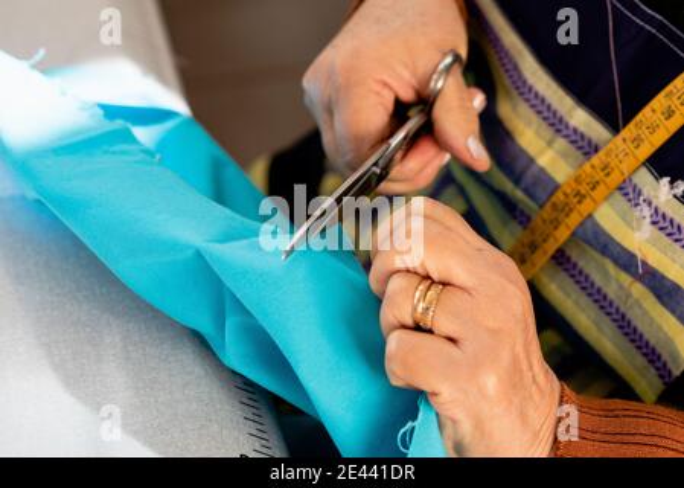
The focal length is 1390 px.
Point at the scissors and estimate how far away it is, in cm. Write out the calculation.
Position in the image: (378, 159)
Endpoints: (284, 260), (463, 61)
Size in the image = √((463 - 284)² + (260 - 61)²) = 268 px
Real size ≈ 13.3 cm
Depth = focal length × real size / size in the image = 1390 × 13.3 / 268 = 69.0 cm
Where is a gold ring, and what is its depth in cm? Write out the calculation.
Position in the image: (425, 302)
Endpoints: (422, 328), (430, 279)
Size in the image = √((430 - 422)² + (328 - 279)²) = 50 px
Real size ≈ 2.1 cm
Depth = focal length × real size / size in the image = 1390 × 2.1 / 50 = 58.4 cm
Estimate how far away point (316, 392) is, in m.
0.608
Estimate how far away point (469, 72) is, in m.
0.844
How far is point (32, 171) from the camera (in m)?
0.648
